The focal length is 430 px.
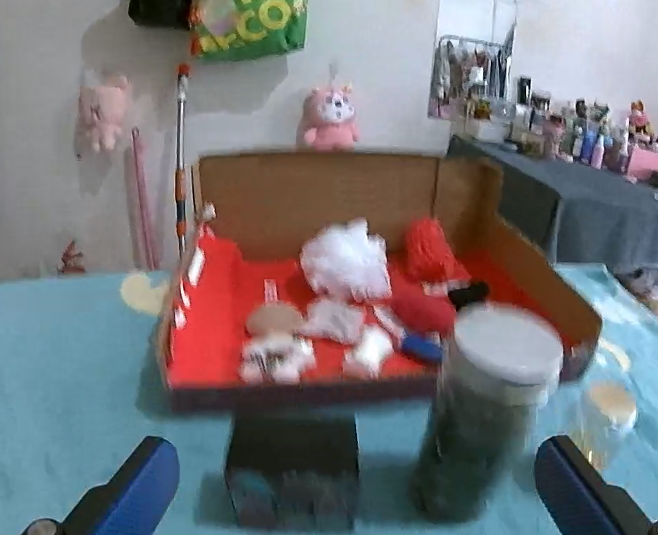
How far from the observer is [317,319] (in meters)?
0.394

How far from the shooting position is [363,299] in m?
0.439

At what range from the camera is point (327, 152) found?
483 mm

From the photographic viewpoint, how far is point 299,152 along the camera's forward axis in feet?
1.573

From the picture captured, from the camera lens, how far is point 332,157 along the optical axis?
19.13 inches

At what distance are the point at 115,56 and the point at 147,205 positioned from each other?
54.0 cm

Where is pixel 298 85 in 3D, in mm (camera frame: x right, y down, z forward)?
(-105, -597, 1328)

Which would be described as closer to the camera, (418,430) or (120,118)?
(418,430)

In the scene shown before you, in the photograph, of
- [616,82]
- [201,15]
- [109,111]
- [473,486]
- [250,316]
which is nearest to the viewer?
[473,486]

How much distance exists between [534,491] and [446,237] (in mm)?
360

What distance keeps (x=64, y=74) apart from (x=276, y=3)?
30.58 inches

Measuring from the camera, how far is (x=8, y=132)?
1226mm

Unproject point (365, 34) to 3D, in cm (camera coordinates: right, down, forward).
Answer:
(10.7, -76.8, 127.1)

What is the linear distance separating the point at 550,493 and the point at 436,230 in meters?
0.436

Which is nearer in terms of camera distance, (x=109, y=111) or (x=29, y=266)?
(x=109, y=111)

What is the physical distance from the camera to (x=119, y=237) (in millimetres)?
1470

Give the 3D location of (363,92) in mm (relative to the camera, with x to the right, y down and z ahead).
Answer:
(106, -586, 1358)

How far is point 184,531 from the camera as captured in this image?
0.701ft

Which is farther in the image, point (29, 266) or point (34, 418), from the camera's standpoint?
point (29, 266)

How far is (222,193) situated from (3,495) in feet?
1.257

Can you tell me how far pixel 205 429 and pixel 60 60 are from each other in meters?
1.474

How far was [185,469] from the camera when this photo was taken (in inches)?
10.14

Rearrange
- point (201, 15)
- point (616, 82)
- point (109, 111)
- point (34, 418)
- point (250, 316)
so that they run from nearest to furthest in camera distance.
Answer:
1. point (34, 418)
2. point (250, 316)
3. point (201, 15)
4. point (109, 111)
5. point (616, 82)
